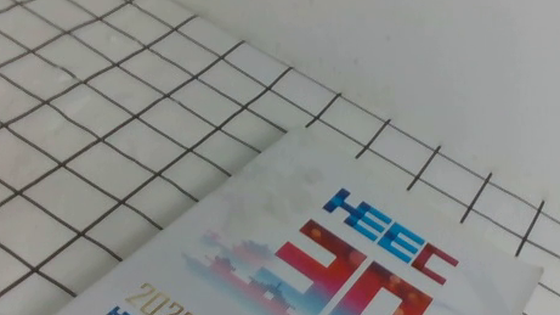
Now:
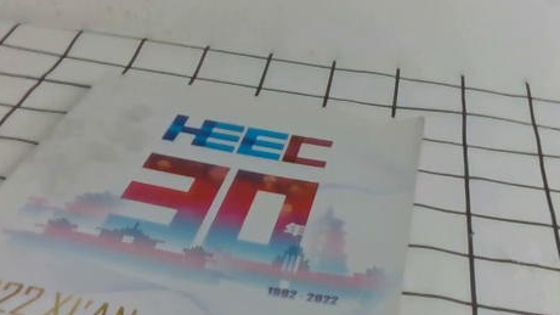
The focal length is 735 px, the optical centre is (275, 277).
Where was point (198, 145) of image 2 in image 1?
[349, 224]
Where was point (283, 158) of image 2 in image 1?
[412, 263]
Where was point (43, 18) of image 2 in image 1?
[263, 44]
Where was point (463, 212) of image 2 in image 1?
out of view
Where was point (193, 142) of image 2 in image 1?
[346, 220]
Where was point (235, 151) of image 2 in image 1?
[376, 241]
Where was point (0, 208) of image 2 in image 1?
[184, 231]
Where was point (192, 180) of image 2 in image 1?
[334, 257]
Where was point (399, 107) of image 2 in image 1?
[528, 241]
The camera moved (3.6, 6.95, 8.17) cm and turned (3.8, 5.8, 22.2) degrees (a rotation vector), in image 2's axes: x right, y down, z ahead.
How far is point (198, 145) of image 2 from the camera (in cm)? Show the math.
Same point in image 1: (349, 224)
Lens distortion: small
Without the rotation = (349, 224) rotated by (-3.8, -5.8, -22.2) degrees = (260, 262)
Parallax in y = 262 - 145 = 117 px
Pixels from centre = 262 - 277 = -15 px
Depth = (focal length * move down - pixels from centre * move ahead) / parallax = (735 * 6.95 - (-15) * 8.17) / 117 = (5108.25 - (-122.55)) / 117 = 5230.8 / 117 = 44.7 cm
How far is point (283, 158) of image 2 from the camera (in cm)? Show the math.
Same point in image 1: (412, 263)
Lens distortion: small
Without the rotation = (412, 263) rotated by (-3.8, -5.8, -22.2) degrees = (332, 275)
Parallax in y = 275 - 158 = 117 px
Pixels from centre = 275 - 277 = -2 px
Depth = (focal length * move down - pixels from centre * move ahead) / parallax = (735 * 6.95 - (-2) * 8.17) / 117 = (5108.25 - (-16.34)) / 117 = 5124.59 / 117 = 43.8 cm
